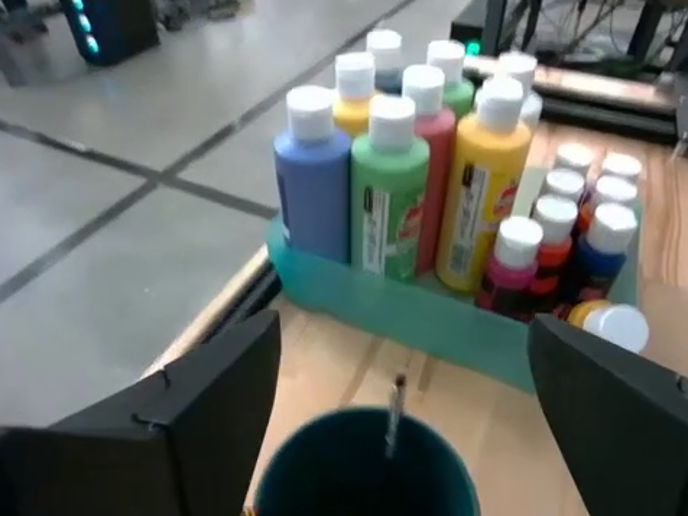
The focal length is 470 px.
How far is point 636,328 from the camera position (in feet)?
0.797

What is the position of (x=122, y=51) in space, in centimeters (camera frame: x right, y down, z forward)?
(-133.4, -124.5, 286.5)

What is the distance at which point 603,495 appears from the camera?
0.077 m

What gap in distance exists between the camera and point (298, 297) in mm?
367

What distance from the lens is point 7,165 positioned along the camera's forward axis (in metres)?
2.096

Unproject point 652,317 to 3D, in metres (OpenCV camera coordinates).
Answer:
(0.246, 0.047, 0.360)

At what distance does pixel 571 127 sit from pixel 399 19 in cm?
326.5

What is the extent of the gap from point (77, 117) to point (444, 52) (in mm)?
2581

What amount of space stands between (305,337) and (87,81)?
9.709ft

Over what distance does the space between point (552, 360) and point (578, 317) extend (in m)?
0.201

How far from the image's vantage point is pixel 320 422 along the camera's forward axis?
0.190 m

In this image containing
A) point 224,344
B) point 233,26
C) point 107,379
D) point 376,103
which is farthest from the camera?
point 233,26

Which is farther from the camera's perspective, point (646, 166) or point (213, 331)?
point (646, 166)

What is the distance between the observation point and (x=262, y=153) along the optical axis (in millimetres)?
2126

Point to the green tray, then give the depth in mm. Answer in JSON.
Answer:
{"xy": [390, 307], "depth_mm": 322}

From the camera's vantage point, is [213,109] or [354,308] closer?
[354,308]

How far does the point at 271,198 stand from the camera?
6.172ft

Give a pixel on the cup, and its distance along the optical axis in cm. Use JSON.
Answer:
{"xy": [364, 463], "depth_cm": 20.6}

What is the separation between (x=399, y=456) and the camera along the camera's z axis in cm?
19.9
